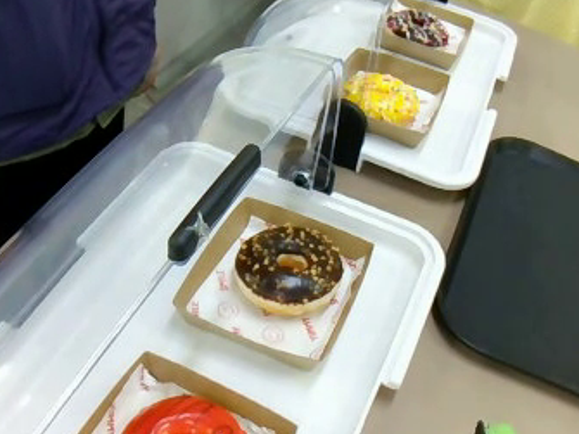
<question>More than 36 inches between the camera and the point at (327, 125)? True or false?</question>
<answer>False</answer>
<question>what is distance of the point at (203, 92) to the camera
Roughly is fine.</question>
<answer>18 inches</answer>
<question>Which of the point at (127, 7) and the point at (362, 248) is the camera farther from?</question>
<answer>The point at (127, 7)</answer>
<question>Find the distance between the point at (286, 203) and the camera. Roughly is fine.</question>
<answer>24 inches</answer>
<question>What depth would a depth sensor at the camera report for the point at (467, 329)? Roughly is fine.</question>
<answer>21 inches</answer>
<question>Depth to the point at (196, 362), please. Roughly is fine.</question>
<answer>19 inches</answer>
